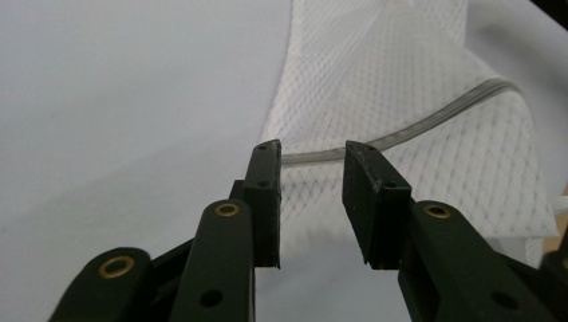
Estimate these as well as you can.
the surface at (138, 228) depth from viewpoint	162 mm
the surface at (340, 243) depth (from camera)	190 mm
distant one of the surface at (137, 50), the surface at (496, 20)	The surface at (496, 20)
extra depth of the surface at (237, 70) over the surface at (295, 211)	40 mm
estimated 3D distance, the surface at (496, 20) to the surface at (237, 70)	403 mm
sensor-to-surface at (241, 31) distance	250 mm
